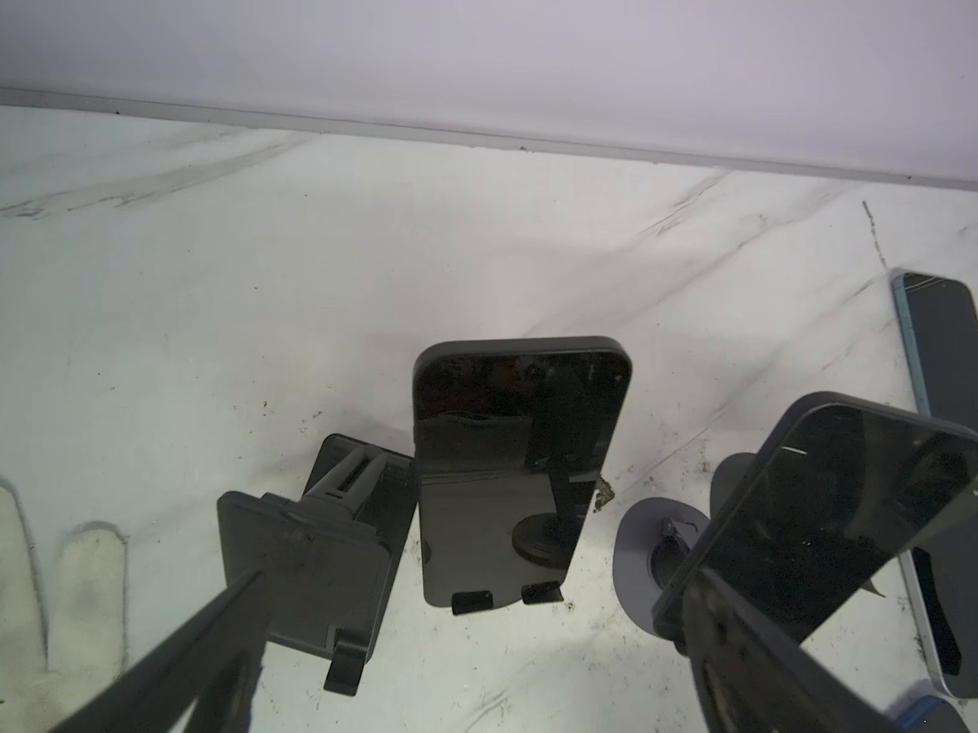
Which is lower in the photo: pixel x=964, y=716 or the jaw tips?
In the photo, pixel x=964, y=716 appears lower than the jaw tips.
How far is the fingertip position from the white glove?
The Euclidean distance from the gripper fingertips to the white glove is 11.2 inches.
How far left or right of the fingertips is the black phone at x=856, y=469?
The lateral shift required before the jaws line up with the black phone at x=856, y=469 is 5.5 inches to the right.
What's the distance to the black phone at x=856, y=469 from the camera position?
Looking through the camera, the black phone at x=856, y=469 is about 6.1 inches away.
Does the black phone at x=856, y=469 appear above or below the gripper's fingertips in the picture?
The black phone at x=856, y=469 appears above the gripper's fingertips in the picture.
